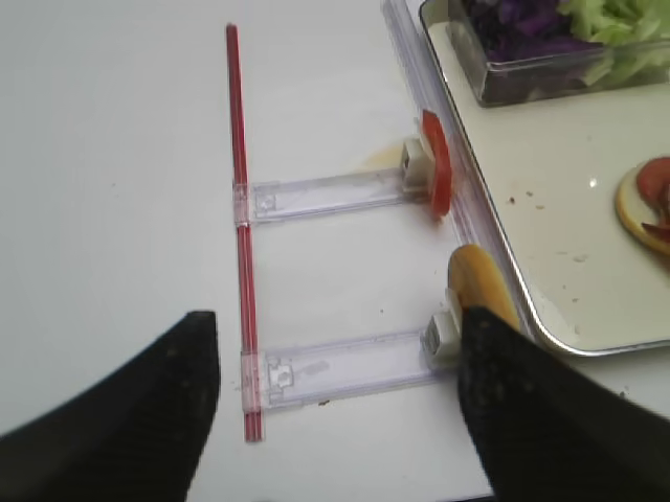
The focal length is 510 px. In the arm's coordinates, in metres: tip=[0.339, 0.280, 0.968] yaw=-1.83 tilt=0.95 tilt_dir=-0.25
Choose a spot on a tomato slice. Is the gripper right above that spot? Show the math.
Tomato slice: pixel (439, 177)
Where the gripper would land: (345, 474)
Offset right in the image: about 0.069 m
Offset up in the image: about 0.177 m
Image right, in the arm's axes = (cos(yaw), sin(yaw)) = (cos(-1.83), sin(-1.83)) = (-0.256, -0.967)
Image up, in the arm's axes = (-sin(yaw), cos(yaw)) = (0.967, -0.256)
Move = offset right * image right + offset up * image up = 0.069 * (-0.256, -0.967) + 0.177 * (0.967, -0.256) = (0.153, -0.112) m
New position = tip + move = (0.339, 0.280) + (0.153, -0.112) = (0.492, 0.168) m
Distance to move = sqrt(0.153^2 + (-0.112)^2) = 0.190 m
Lined up (within 0.02 m)? 0.190 >= 0.02, so no
